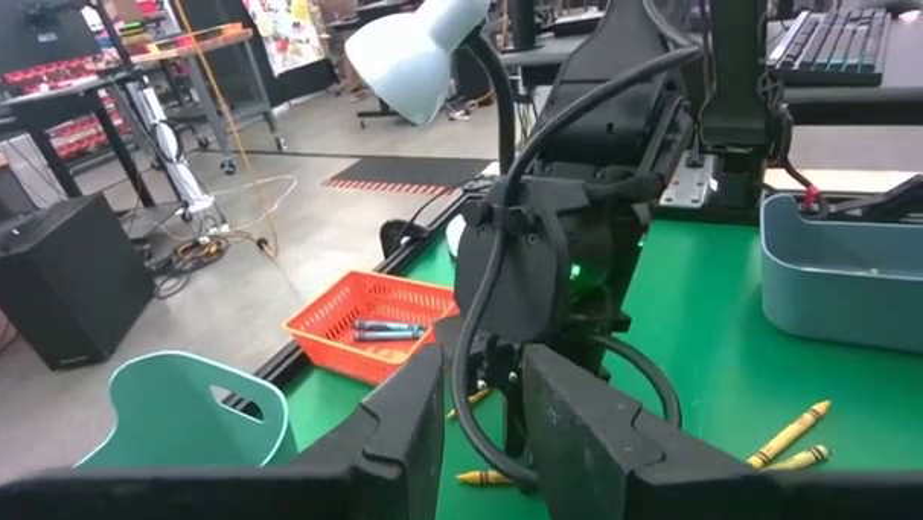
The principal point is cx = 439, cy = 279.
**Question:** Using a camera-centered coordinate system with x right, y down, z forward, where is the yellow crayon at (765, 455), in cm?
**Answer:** (22.5, 12.1, 33.7)

